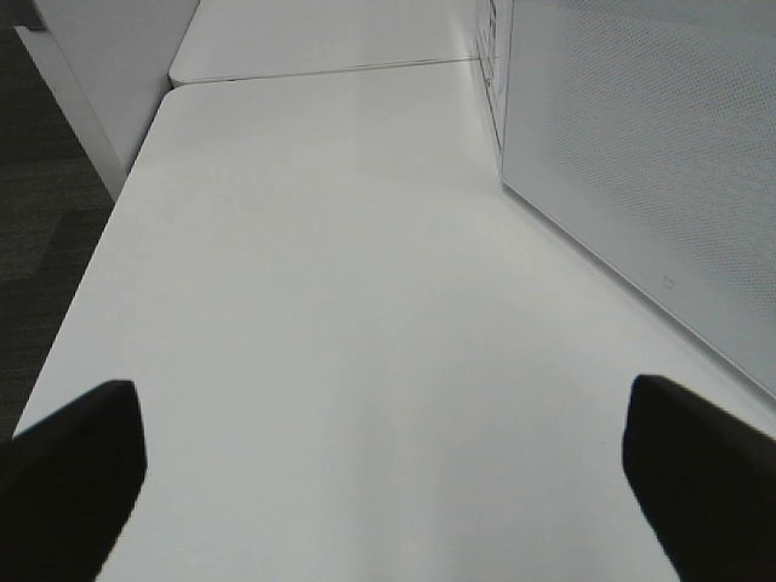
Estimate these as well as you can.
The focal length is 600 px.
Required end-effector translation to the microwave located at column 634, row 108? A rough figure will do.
right by 0.15 m, up by 0.03 m, forward by 0.27 m

